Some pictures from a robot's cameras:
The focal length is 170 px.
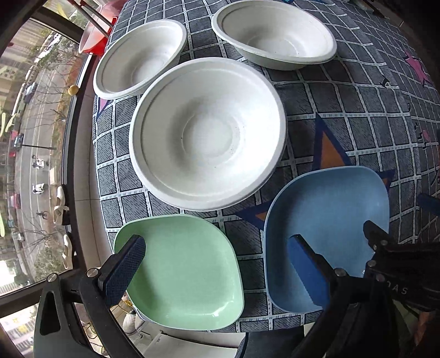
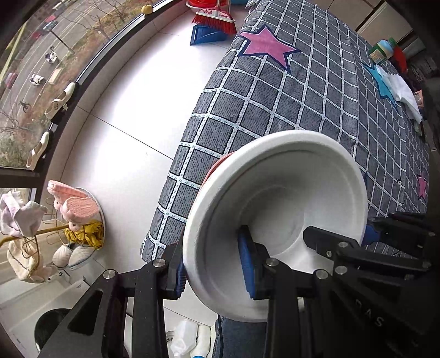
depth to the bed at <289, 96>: 20.8cm
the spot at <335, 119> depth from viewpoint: 21.1cm
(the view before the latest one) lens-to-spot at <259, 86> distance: 11.7cm
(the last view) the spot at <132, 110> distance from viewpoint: 74.2cm
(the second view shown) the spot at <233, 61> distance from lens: 20.2cm
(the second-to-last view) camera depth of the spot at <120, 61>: 16.2cm
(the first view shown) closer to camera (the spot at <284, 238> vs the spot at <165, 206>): the spot at <284, 238>
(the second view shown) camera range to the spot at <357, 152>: 20.6cm
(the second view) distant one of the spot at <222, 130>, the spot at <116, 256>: the spot at <116, 256>
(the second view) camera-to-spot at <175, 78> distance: 75.0cm
